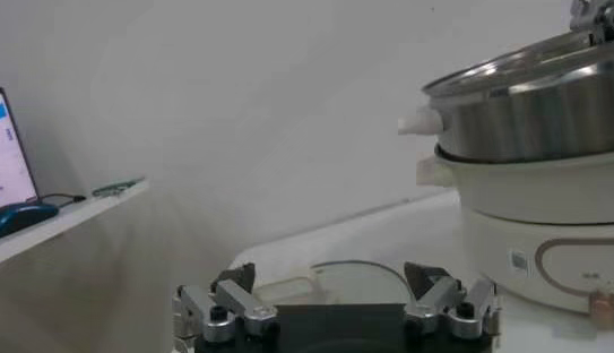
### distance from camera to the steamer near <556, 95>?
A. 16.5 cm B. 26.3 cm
B. 26.3 cm

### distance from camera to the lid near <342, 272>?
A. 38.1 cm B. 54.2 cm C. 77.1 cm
B. 54.2 cm

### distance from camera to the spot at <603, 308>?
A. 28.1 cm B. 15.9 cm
A. 28.1 cm

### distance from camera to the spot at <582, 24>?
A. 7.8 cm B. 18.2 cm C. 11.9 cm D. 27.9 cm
D. 27.9 cm

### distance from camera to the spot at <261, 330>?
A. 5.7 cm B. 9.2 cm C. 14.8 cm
C. 14.8 cm

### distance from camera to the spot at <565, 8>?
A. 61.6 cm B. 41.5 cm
A. 61.6 cm

